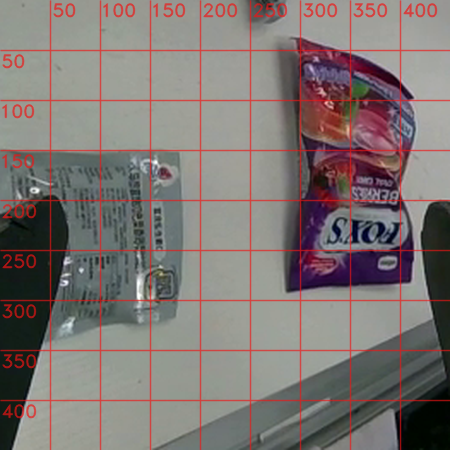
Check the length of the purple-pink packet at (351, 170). 16.6 centimetres
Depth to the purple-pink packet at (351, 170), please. 47.0 centimetres
